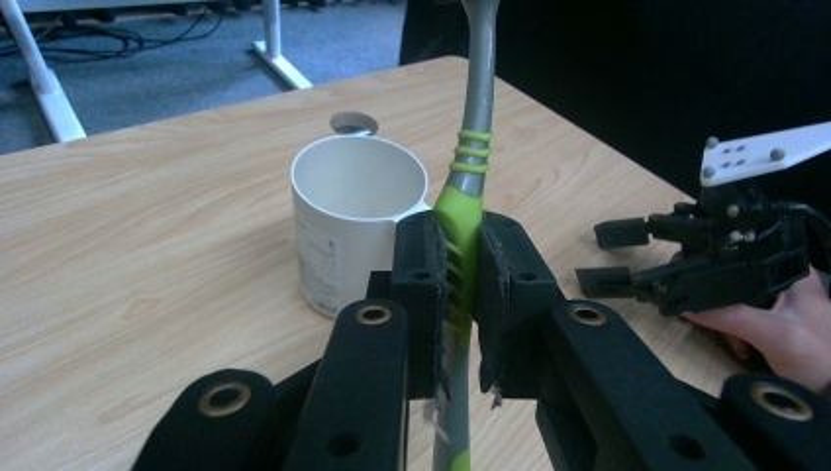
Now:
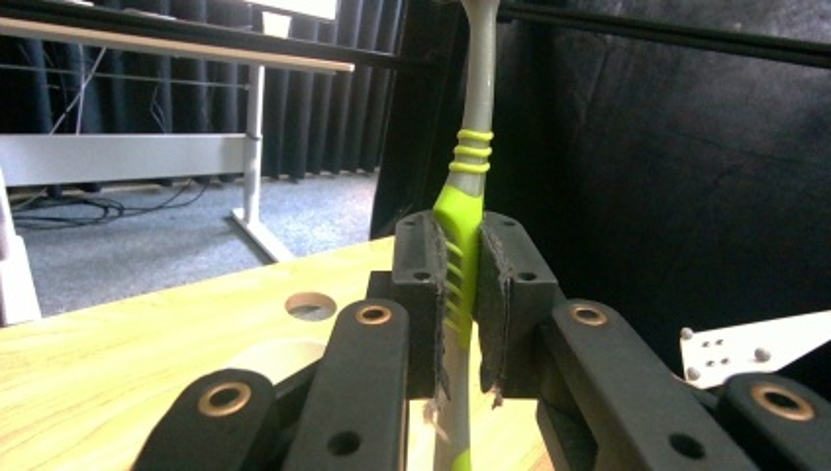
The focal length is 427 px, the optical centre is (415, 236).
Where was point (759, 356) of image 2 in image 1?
[774, 156]
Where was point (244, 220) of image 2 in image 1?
[266, 54]
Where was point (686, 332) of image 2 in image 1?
[712, 141]
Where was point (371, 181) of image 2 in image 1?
[398, 11]
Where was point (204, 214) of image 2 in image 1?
[225, 47]
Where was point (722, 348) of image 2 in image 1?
[741, 152]
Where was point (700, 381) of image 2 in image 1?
[713, 178]
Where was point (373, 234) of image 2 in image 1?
[403, 63]
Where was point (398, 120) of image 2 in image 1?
out of view
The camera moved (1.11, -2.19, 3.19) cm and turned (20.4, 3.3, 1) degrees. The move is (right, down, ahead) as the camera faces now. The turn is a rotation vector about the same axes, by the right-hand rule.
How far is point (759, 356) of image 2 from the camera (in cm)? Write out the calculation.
Same point in image 1: (774, 156)
Lens distortion: small
Without the rotation = (774, 156) rotated by (-20.4, -3.3, -1) degrees = (732, 304)
Shift in y = 304 - 356 = -52 px
Pixels from centre = 304 - 236 = 68 px
Depth = (focal length * move down - pixels from centre * move ahead) / shift = (427 * (-2.19) - 68 * 3.19) / (-52) = (-935.13 - 216.92) / (-52) = -1152.05 / (-52) = 22.2 cm
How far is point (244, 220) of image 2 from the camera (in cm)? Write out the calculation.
Same point in image 1: (266, 54)
Lens distortion: small
Without the rotation = (266, 54) rotated by (-20.4, -3.3, -1) degrees = (249, 217)
Shift in x = 249 - 244 = 5 px, too small to triangulate
Depth by eye ≈ 177.4 cm
